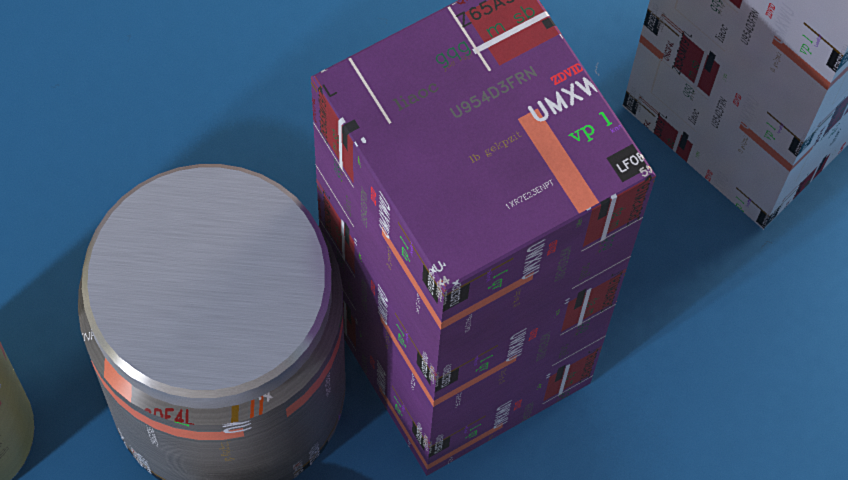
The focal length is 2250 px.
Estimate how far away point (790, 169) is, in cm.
78.0
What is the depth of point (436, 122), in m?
0.630
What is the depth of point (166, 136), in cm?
84.2
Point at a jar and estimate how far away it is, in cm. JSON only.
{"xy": [215, 325], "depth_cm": 69.0}
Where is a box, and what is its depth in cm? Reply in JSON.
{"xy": [474, 218], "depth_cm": 62.0}
